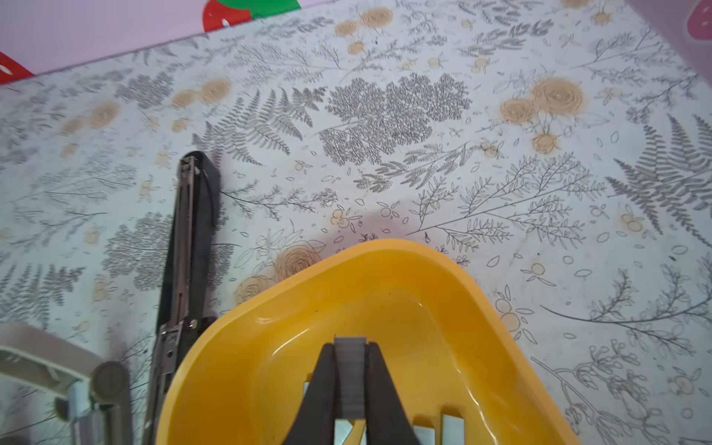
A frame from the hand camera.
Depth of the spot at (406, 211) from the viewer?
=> It's about 209 millimeters away.
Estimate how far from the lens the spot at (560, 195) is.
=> The depth is 197 millimeters.
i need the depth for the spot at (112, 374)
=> The camera is 181 millimeters from the spot at (112, 374).
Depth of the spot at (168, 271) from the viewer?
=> That's 188 millimeters.
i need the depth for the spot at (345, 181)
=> Roughly 228 millimeters.
